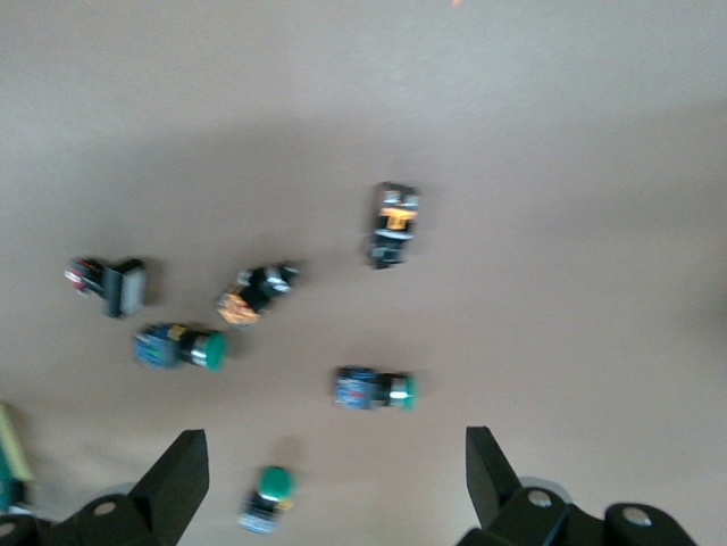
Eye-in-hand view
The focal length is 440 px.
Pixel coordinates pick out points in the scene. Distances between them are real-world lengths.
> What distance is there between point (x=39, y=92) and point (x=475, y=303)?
In the real scene, point (x=39, y=92) and point (x=475, y=303) are separated by 42.9 centimetres, point to point.
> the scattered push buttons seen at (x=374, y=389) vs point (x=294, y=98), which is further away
Ranking the scattered push buttons seen at (x=374, y=389) and point (x=294, y=98) by depth, the farther comes out as the scattered push buttons seen at (x=374, y=389).
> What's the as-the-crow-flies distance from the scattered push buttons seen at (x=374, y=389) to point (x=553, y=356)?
The segment joining the scattered push buttons seen at (x=374, y=389) and point (x=553, y=356) has a length of 19.5 centimetres.
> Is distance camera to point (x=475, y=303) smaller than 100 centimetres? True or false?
True.
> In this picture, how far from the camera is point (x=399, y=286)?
The camera is separated from point (x=399, y=286) by 43.2 centimetres.
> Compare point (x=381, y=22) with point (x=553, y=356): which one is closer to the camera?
Of point (x=381, y=22) and point (x=553, y=356), the shallower in depth is point (x=381, y=22).
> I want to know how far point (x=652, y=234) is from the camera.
The distance from the camera to point (x=652, y=234) is 41.9 centimetres.
